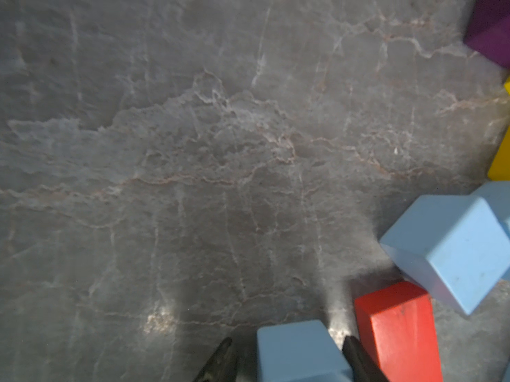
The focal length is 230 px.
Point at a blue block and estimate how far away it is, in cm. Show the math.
Pixel: (306, 373)
Endpoints: (258, 368), (349, 366)
Span in the image = √((349 - 258)² + (368 - 366)²) = 91 px
Real span ≈ 2.9 cm
Distance = focal length × real span / span in the image = 230 × 2.9 / 91 = 7.3 cm
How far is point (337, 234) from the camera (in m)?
0.10
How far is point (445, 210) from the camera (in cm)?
9.0
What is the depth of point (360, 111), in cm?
10.1
